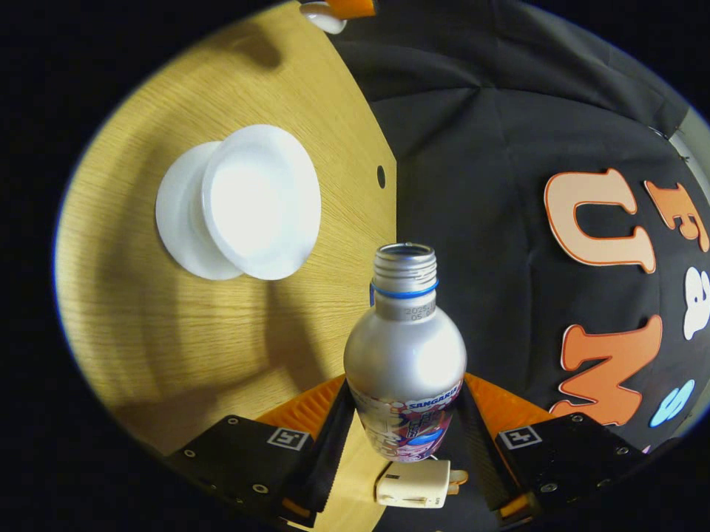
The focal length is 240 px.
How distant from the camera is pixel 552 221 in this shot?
1.248 feet

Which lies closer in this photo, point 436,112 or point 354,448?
point 354,448

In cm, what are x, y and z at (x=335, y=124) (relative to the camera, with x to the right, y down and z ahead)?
(-4.6, -26.4, 33.3)

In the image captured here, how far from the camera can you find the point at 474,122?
508 mm

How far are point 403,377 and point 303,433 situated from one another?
49 millimetres

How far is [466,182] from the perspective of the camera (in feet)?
1.653

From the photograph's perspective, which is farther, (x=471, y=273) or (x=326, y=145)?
(x=471, y=273)

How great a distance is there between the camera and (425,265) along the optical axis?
83 millimetres

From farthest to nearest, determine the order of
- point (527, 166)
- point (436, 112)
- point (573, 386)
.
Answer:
point (436, 112), point (527, 166), point (573, 386)

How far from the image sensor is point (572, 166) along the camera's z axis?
0.357 meters

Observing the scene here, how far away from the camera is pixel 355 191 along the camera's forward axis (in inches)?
15.73

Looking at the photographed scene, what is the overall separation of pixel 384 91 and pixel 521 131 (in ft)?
1.467

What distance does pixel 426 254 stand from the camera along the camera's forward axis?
8.4 cm

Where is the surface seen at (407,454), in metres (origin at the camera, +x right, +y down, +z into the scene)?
(0.025, 0.139, 0.107)

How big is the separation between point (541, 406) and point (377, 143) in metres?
0.774

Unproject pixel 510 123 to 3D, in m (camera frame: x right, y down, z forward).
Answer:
(0.404, -0.472, 0.449)

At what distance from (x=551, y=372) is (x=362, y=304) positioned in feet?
1.383

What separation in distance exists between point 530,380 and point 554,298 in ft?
0.668

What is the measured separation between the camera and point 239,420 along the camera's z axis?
2.84 inches

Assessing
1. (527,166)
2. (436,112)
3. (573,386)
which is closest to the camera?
(573,386)

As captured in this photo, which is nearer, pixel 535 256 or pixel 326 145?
pixel 326 145

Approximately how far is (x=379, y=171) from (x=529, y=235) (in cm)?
37.1

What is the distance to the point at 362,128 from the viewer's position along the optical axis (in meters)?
0.420
